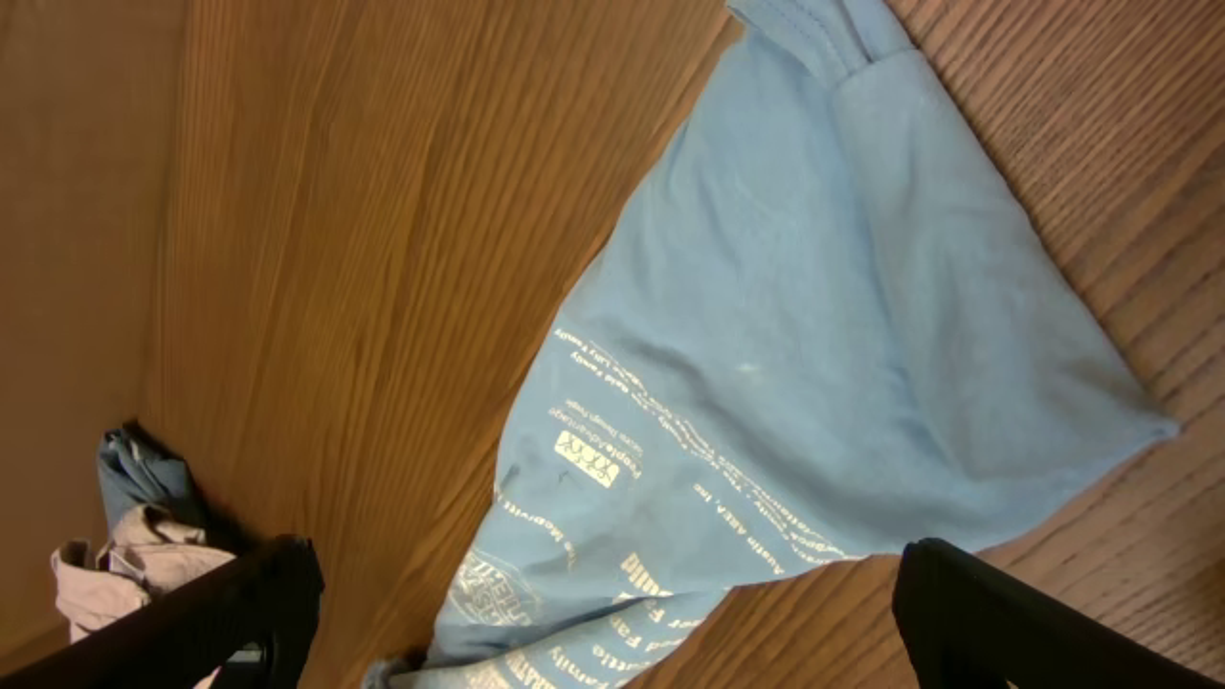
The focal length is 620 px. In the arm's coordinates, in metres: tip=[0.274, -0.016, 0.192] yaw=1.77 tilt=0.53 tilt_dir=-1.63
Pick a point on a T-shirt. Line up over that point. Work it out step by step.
T-shirt: at (802, 345)
Spot straight below the gripper: (846, 302)
Gap right in the image ~ -0.017 m
Gap up in the image ~ -0.021 m
Image right, in the arm's axes = (cos(yaw), sin(yaw)) = (cos(1.77), sin(1.77)) = (-0.198, 0.980)
Image up, in the arm's axes = (-sin(yaw), cos(yaw)) = (-0.980, -0.198)
Move = gap right * image right + gap up * image up = -0.017 * (-0.198, 0.980) + (-0.021) * (-0.980, -0.198) = (0.024, -0.013) m
Target = tip + move = (0.274, -0.016) + (0.024, -0.013) = (0.298, -0.029) m
Distance to move = sqrt(0.024**2 + (-0.013)**2) = 0.027 m
Lined up already (within 0.02 m)? 0.027 >= 0.02, so no
